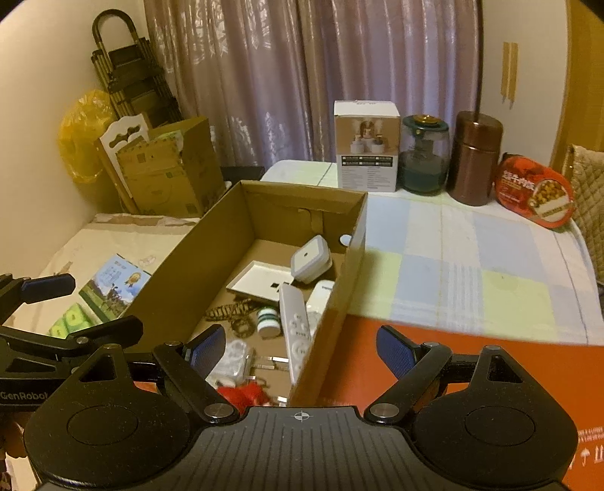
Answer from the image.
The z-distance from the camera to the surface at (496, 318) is 34.5cm.
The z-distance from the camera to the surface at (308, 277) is 41.8cm.
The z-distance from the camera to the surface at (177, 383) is 6.7cm.
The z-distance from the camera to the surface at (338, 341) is 36.7cm.
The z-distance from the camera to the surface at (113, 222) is 121.2cm.
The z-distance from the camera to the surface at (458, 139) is 48.5cm.
